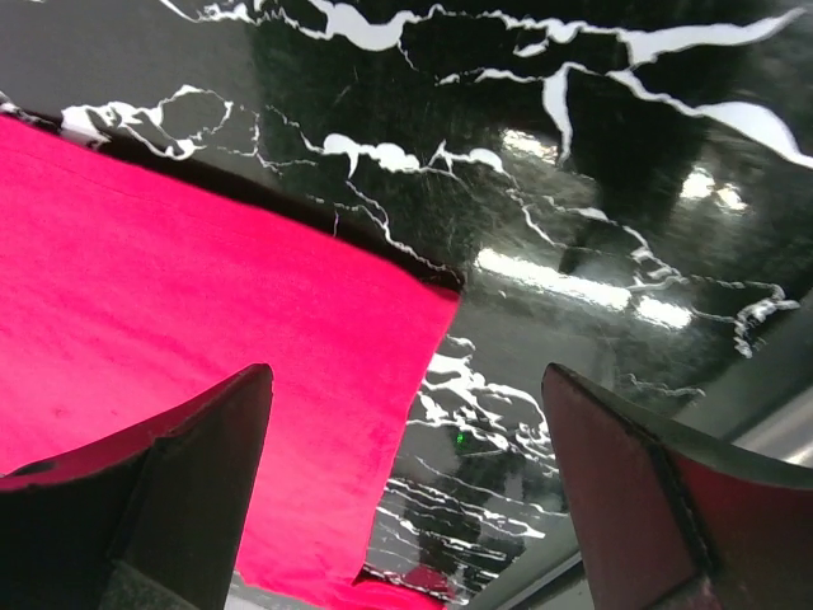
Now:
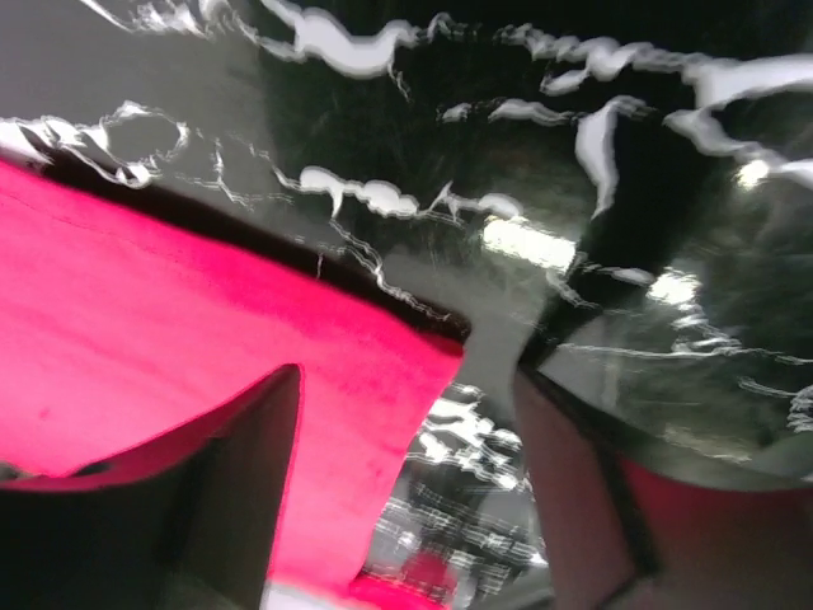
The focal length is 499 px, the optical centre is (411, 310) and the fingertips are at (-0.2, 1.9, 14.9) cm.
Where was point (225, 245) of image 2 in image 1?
[256, 209]
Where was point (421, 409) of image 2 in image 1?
[421, 366]
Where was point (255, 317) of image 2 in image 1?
[278, 277]
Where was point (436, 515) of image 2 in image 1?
[435, 489]
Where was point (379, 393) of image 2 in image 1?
[384, 350]
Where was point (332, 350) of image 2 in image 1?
[343, 306]
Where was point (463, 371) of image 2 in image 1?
[458, 321]
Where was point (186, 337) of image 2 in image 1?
[210, 307]
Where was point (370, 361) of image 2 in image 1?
[377, 315]
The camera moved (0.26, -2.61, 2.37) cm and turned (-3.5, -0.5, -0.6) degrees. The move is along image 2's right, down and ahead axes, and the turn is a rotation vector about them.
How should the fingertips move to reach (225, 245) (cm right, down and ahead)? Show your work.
Match in image 1: (256, 209)
Lens distortion: small
Corrected for the turn = (256, 209) rotated by (3.5, 0.5, 0.6) degrees = (260, 176)
Shift in y = 176 - 245 = -69 px
Pixels from centre = 176 - 310 = -134 px
Depth = (focal length × move down - pixels from centre × move ahead) / shift = (499 × (-2.61) - (-134) × 2.37) / (-69) = (-1302.39 - (-317.58)) / (-69) = -984.81 / (-69) = 14.3 cm
Right of the camera = (x - centre x) × depth / focal length = (225 - 411) × 14.3 / 499 = -5.3 cm
Down from the camera = (y - centre y) × depth / focal length = (245 - 310) × 14.3 / 499 = -1.9 cm
From the fingertips = (right, down, depth) - fingertips = (-5.3, -1.9, 14.3) - (-0.2, 1.9, 14.9) = (-5.1, -3.8, -0.6) cm
Would the fingertips close on that exact spot? no
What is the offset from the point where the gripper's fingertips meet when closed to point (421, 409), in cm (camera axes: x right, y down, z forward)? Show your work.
Match in image 1: (421, 366)
Lens distortion: small
Corrected for the turn = (421, 366) rotated by (3.5, 0.5, 0.6) degrees = (425, 335)
Shift in y = 335 - 409 = -74 px
Pixels from centre = 335 - 310 = 25 px
Depth = (focal length × move down - pixels from centre × move ahead) / shift = (499 × (-2.61) - 25 × 2.37) / (-74) = (-1302.39 - 59.25) / (-74) = -1361.64 / (-74) = 18.4 cm
Right of the camera = (x - centre x) × depth / focal length = (421 - 411) × 18.4 / 499 = 0.4 cm
Down from the camera = (y - centre y) × depth / focal length = (409 - 310) × 18.4 / 499 = 3.7 cm
From the fingertips = (right, down, depth) - fingertips = (0.4, 3.7, 18.4) - (-0.2, 1.9, 14.9) = (0.6, 1.8, 3.5) cm
Would the fingertips close on that exact spot? no
